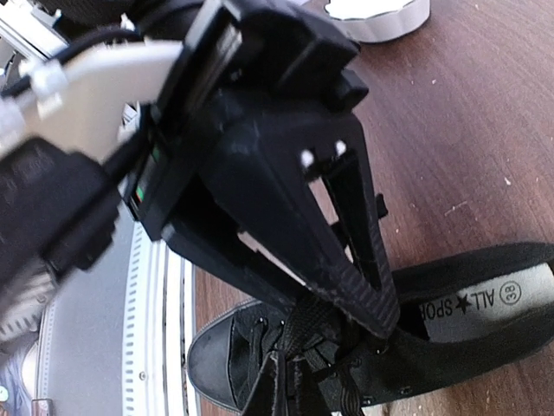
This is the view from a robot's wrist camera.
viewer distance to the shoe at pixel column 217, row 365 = 16.7 cm.
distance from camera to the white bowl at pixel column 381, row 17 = 25.4 cm.
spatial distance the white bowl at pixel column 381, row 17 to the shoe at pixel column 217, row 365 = 34.4 cm.
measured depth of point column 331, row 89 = 9.5 cm.
